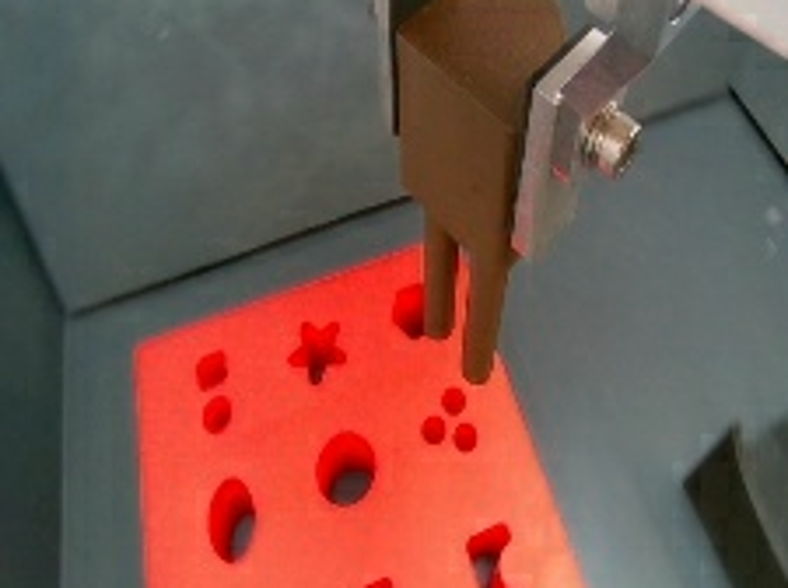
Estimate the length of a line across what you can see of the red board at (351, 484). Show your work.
True size ≈ 23.7 cm
Edges: (141, 495), (540, 475)
Size in pixels = √((540 - 141)² + (495 - 475)²) = 400 px
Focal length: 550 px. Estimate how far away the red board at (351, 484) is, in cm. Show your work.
Depth = focal length · true size / size in pixels = 550 · 23.7 / 400 = 32.6 cm
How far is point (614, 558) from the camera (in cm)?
36.2
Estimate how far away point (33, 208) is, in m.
0.40
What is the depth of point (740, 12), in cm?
6.7
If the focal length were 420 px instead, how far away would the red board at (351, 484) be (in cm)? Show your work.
Depth = focal length · true size / size in pixels = 420 · 23.7 / 400 = 24.9 cm
